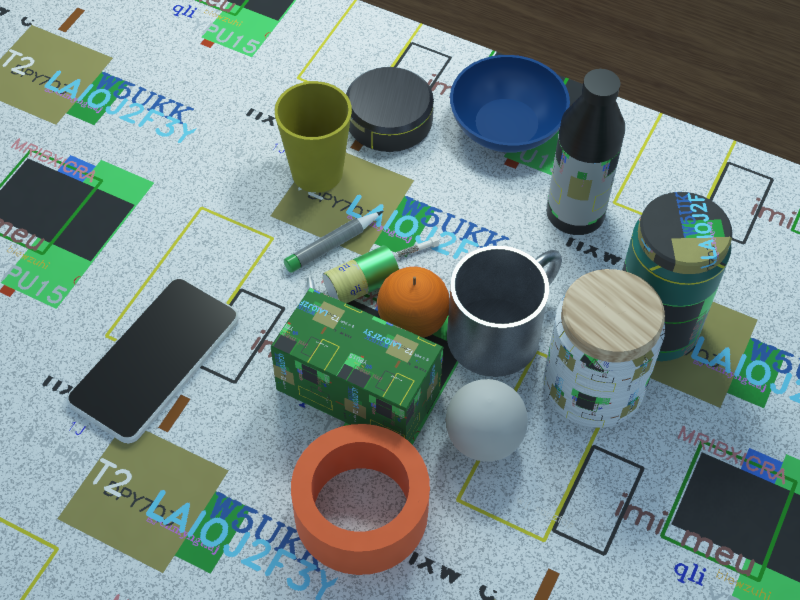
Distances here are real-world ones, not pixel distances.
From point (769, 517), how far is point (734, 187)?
33.7 centimetres

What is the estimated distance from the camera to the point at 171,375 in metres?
1.111

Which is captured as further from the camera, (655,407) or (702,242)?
(655,407)

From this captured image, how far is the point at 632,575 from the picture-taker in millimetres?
1027

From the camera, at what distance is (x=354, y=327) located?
41.82 inches

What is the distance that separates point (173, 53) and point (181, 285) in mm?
290

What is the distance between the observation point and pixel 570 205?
1172mm

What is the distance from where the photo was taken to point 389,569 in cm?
102.7

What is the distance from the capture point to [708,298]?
1.059 meters

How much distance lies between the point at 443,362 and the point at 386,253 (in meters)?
0.109

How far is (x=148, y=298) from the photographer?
116.3cm

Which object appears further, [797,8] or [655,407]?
[797,8]

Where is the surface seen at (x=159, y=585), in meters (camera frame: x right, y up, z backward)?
(-0.187, -0.222, -1.018)

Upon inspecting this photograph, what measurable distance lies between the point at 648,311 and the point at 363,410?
0.241 metres

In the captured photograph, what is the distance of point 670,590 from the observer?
3.347 ft

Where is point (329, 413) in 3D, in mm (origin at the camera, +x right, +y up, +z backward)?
(-59, -95, -1098)

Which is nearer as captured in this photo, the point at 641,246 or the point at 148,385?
the point at 641,246

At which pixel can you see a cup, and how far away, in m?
(314, 119), 1.218 m
